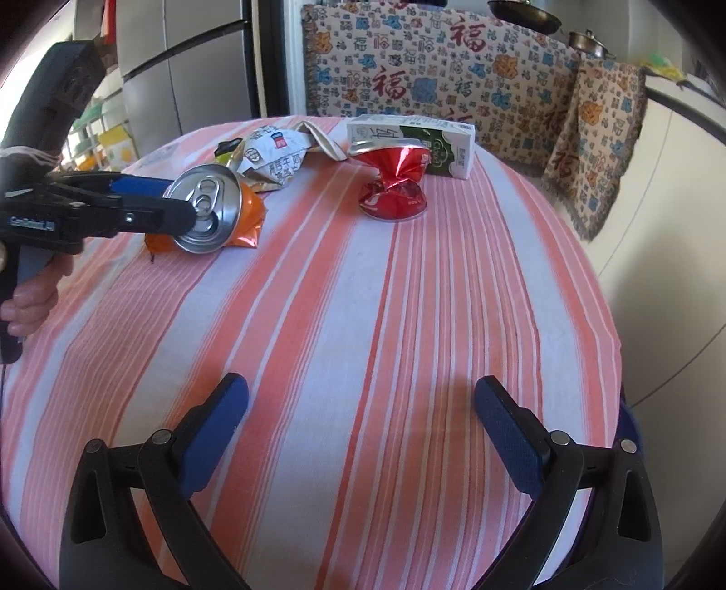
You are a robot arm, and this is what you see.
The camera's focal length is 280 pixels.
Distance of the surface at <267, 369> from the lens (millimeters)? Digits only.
117
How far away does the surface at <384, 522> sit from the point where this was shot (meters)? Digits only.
0.076
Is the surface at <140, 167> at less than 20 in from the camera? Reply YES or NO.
YES
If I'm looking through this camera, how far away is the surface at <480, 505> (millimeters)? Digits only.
77
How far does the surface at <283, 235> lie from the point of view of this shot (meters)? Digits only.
0.179
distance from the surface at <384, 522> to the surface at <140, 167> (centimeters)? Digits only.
38.7
